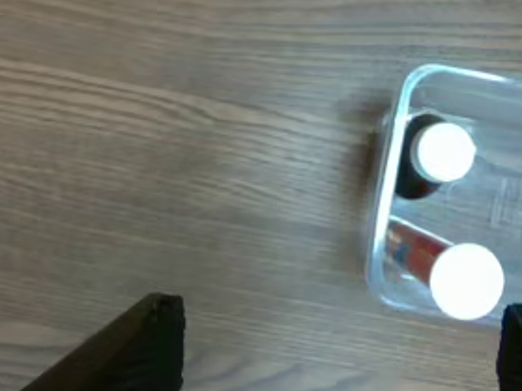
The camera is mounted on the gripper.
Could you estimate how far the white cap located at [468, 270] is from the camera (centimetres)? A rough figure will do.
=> approx. 28 cm
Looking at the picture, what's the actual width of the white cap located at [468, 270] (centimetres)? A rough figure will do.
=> approx. 3 cm
